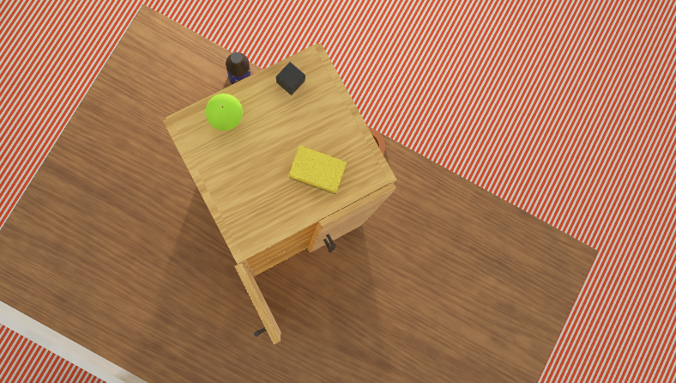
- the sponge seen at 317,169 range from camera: 1.34 m
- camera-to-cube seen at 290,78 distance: 1.35 m
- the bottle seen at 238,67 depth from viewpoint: 1.89 m
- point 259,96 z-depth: 1.38 m
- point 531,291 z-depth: 1.98 m
